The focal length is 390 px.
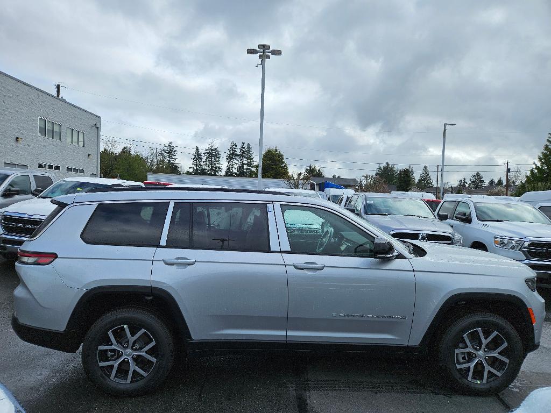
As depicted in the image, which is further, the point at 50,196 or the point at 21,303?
the point at 50,196

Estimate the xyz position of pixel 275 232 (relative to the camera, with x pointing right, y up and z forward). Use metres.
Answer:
(0.00, -0.23, 3.49)

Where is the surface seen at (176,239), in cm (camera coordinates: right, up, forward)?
(-88, -29, 344)

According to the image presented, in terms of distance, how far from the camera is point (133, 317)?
3.27m

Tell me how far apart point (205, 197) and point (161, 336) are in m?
1.28

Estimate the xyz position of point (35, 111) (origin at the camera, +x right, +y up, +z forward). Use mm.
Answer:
(-15904, 6287, 25609)

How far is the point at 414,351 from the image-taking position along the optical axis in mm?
3447

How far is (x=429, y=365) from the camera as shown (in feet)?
13.5

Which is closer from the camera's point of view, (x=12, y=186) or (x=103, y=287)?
(x=103, y=287)

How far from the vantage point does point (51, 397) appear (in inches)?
132

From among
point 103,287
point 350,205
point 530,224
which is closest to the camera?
point 103,287

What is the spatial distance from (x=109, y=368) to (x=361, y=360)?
2.53 metres

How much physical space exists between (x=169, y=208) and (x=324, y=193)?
30475mm

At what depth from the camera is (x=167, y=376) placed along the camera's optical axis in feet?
11.5

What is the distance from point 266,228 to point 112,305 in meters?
1.52

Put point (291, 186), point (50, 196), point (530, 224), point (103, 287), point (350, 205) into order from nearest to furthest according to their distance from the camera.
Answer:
point (103, 287), point (530, 224), point (50, 196), point (350, 205), point (291, 186)

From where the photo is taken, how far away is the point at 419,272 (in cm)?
342

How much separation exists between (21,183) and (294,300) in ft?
33.4

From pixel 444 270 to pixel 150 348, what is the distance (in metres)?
2.67

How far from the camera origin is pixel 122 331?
10.9 ft

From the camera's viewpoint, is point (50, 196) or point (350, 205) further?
point (350, 205)

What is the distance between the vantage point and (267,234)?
3475 mm

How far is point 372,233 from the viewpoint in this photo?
353cm
